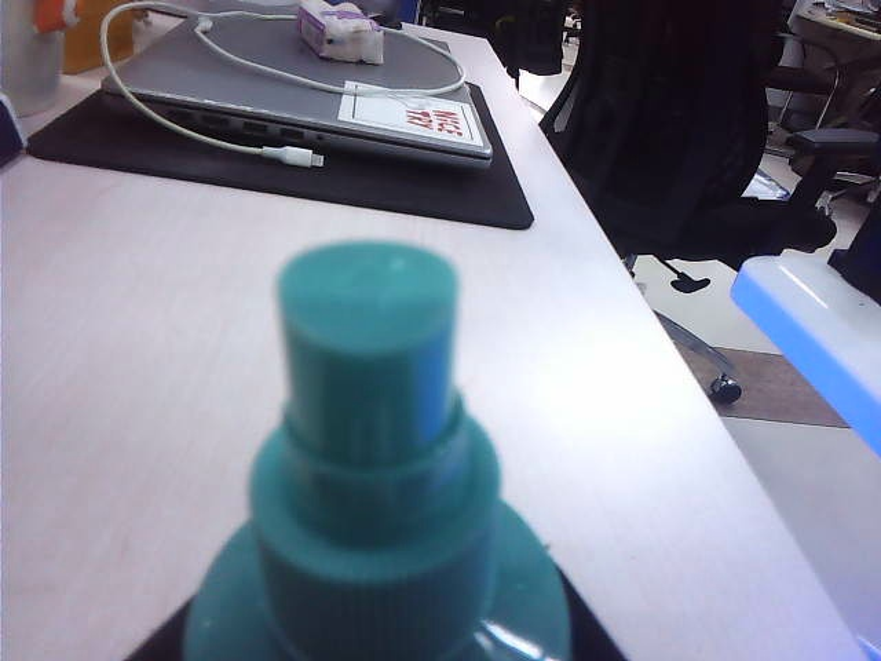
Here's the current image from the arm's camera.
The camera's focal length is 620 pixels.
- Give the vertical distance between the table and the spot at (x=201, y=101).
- It's 2.3 centimetres up.
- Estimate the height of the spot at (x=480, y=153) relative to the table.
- Its height is 1.8 centimetres.
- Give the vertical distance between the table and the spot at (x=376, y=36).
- It's 4.3 centimetres up.
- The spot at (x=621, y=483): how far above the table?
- It's 0.0 centimetres up.
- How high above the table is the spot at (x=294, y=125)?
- Its height is 1.8 centimetres.
